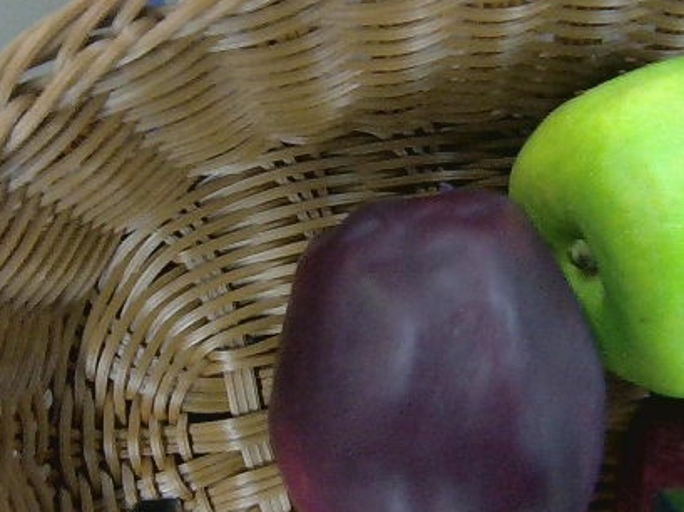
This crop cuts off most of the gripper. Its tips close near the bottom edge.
> What three-part shift, in the hand's frame, reaches the basket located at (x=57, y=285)?
Left 8.5 centimeters, up 4.0 centimeters and forward 3.6 centimeters
